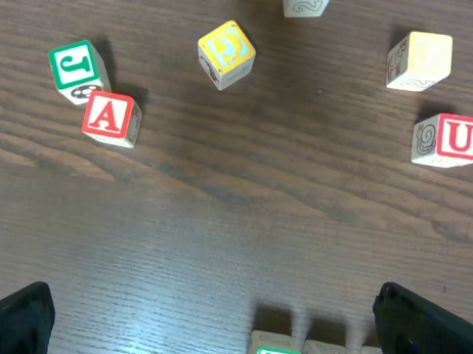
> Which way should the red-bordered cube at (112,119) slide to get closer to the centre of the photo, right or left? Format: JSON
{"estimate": "right"}
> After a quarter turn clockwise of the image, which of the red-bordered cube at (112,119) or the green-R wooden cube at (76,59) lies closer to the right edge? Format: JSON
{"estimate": "the green-R wooden cube"}
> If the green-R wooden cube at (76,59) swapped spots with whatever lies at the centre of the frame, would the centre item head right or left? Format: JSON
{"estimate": "left"}
